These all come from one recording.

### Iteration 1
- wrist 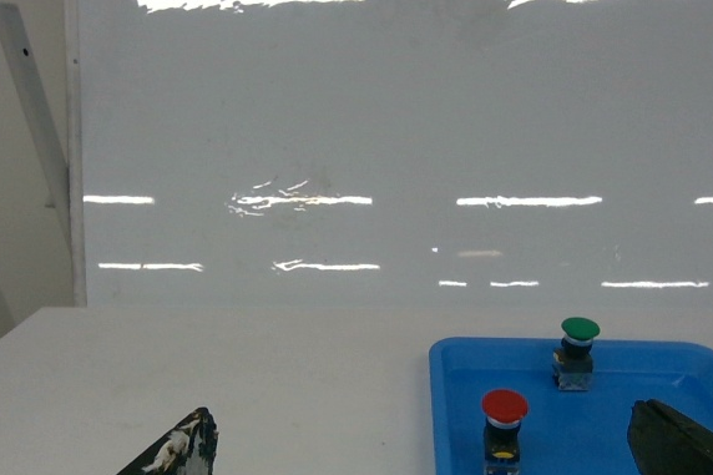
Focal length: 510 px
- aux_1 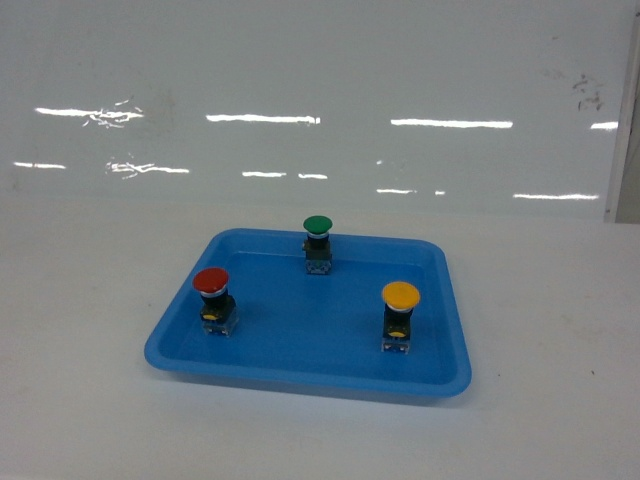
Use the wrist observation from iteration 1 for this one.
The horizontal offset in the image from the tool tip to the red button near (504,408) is 0.092 m right.

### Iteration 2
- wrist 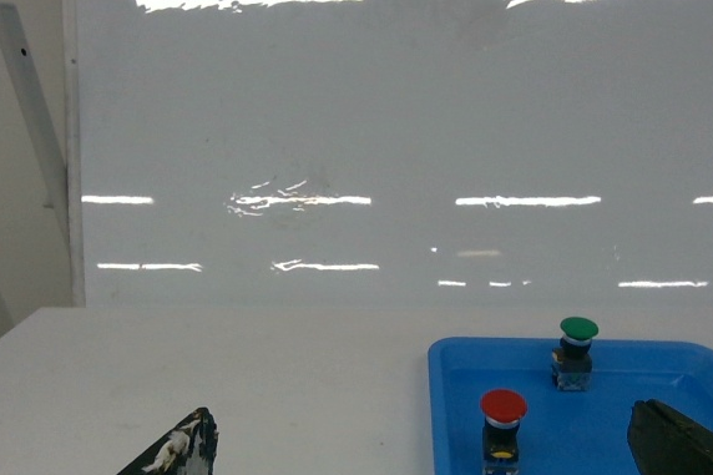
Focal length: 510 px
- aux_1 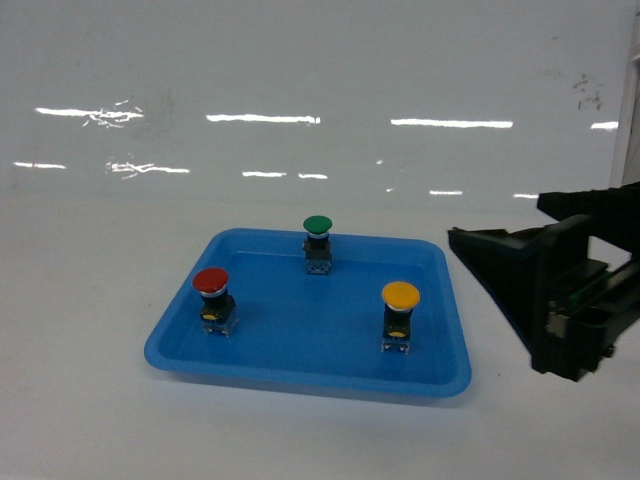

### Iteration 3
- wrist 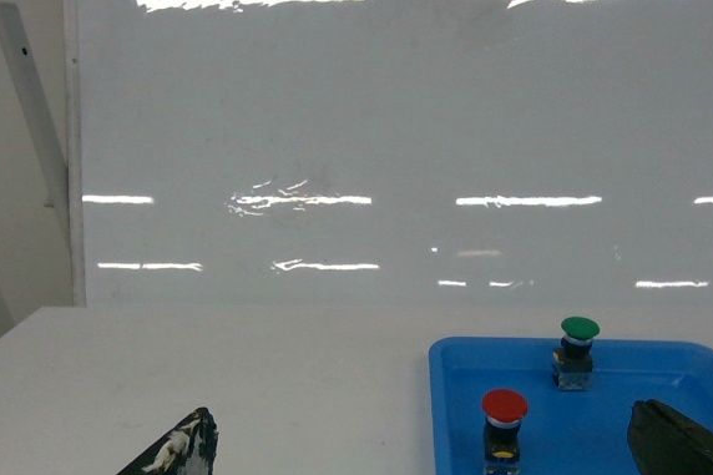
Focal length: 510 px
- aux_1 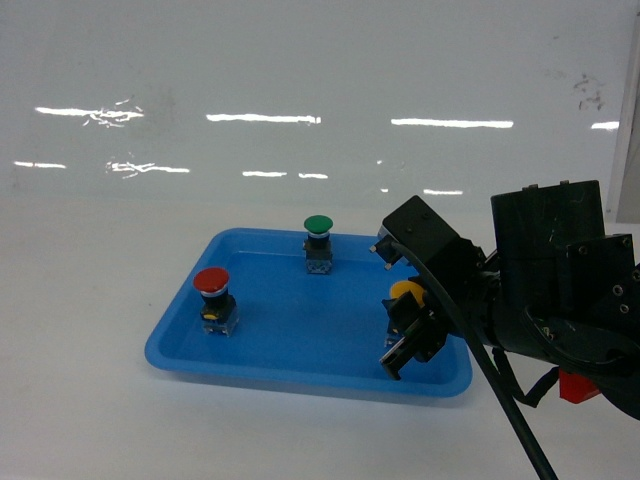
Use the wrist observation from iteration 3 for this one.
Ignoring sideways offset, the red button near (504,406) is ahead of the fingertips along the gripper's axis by 0.241 m.
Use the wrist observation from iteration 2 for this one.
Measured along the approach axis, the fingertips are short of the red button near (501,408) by 0.238 m.
